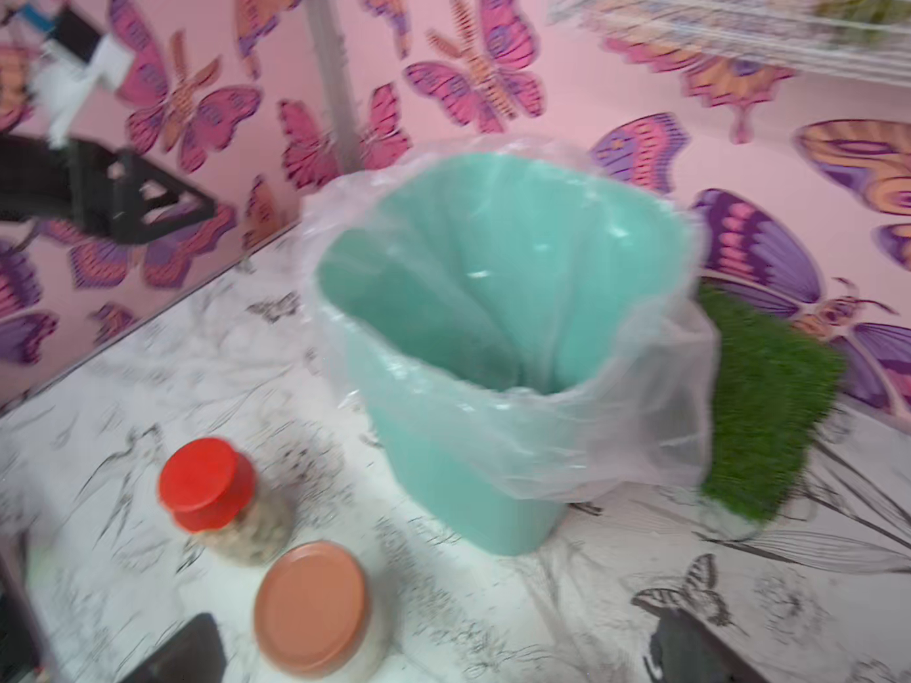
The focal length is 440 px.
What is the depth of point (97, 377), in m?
0.614
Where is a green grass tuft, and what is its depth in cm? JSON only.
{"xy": [779, 373], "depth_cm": 48.1}
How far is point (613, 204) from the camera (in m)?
0.330
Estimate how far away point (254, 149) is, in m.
0.752
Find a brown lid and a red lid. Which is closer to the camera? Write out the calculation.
Brown lid: pixel (311, 614), depth ≈ 31.2 cm
Red lid: pixel (206, 474), depth ≈ 36.1 cm
Compare the depths: 31.2 < 36.1
Answer: brown lid
